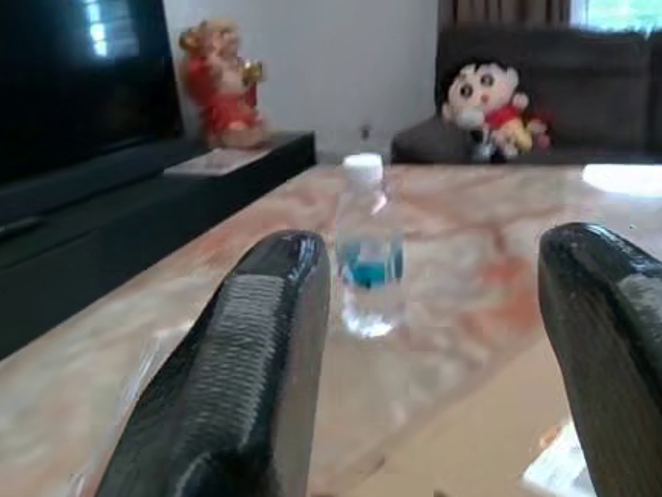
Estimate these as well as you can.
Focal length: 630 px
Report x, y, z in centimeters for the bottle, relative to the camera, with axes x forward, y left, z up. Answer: (46.5, 1.5, -1.9)
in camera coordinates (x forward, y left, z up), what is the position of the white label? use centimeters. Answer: (30.9, -8.3, -13.6)
